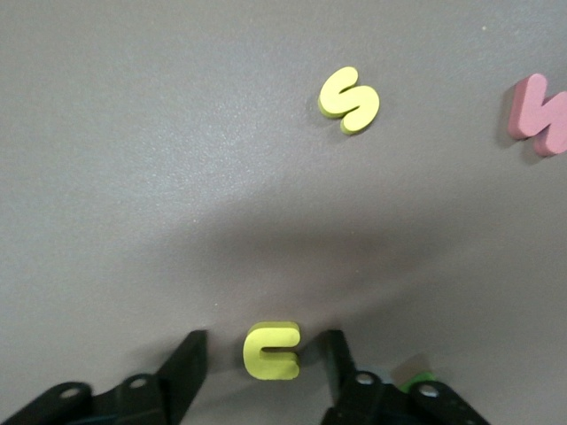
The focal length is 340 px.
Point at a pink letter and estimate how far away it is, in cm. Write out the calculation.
Location: (540, 113)
Endpoints: (537, 73), (537, 153)
Span in the image = 153 - 73 = 80 px
True span ≈ 3.3 cm
Distance = focal length × true span / span in the image = 340 × 3.3 / 80 = 14.0 cm
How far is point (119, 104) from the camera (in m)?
0.144
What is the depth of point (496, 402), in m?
0.155
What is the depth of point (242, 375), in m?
0.152
